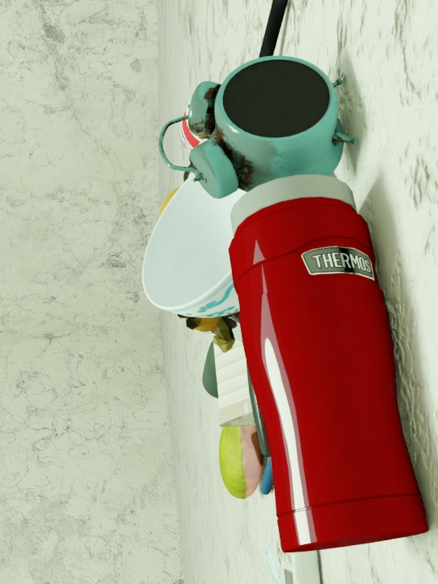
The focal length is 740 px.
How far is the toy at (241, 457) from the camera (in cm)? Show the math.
Edge pixels: (240, 426), (243, 499)
Real size parallel to the image plane ~ 8.5 cm
Size in pixels = sqrt((243 - 240)**2 + (499 - 426)**2) = 73 px
Depth = focal length * real size / size in pixels = 740 * 8.5 / 73 = 86.2 cm
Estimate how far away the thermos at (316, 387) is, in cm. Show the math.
Edge pixels: (285, 177), (356, 544)
Real size parallel to the image plane ~ 21.6 cm
Size in pixels = sqrt((356 - 285)**2 + (544 - 177)**2) = 374 px
Depth = focal length * real size / size in pixels = 740 * 21.6 / 374 = 42.7 cm
